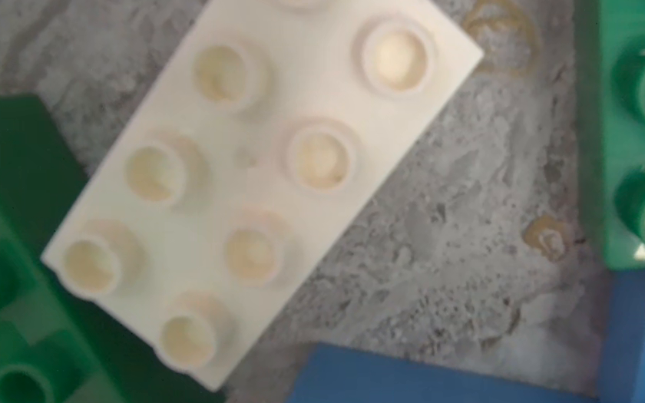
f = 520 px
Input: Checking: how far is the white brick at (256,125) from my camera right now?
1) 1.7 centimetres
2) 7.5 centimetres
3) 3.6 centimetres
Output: 2
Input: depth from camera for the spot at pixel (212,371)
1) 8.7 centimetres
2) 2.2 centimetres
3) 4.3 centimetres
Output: 1
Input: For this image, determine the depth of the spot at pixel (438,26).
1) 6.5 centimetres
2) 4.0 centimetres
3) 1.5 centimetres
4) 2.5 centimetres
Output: 1
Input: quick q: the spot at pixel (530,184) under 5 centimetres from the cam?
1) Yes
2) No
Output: 2
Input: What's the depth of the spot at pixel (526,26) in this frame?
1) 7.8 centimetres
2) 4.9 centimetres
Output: 1
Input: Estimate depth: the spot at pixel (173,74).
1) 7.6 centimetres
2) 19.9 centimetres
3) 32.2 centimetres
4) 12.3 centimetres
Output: 1
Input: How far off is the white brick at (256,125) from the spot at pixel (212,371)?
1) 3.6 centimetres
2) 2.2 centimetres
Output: 1
